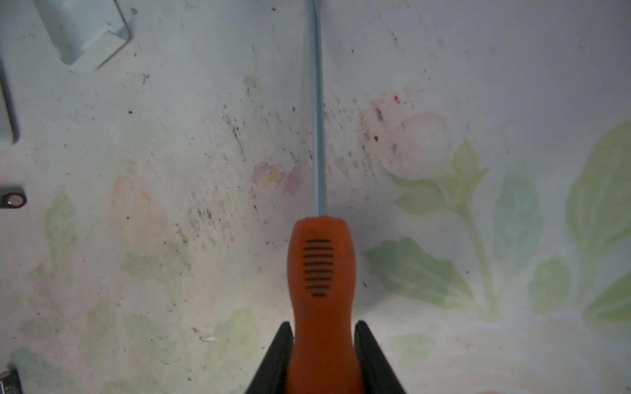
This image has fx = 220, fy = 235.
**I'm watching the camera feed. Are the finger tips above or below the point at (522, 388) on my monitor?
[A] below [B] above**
B

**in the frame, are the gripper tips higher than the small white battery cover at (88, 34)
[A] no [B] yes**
A

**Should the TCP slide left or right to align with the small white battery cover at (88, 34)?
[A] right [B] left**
B

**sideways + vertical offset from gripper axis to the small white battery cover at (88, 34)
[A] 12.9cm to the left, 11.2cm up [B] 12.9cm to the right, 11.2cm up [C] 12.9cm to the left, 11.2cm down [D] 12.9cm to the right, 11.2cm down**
A

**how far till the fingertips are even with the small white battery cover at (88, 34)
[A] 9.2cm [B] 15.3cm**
A

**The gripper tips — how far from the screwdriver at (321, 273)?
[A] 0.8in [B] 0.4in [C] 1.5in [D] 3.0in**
C

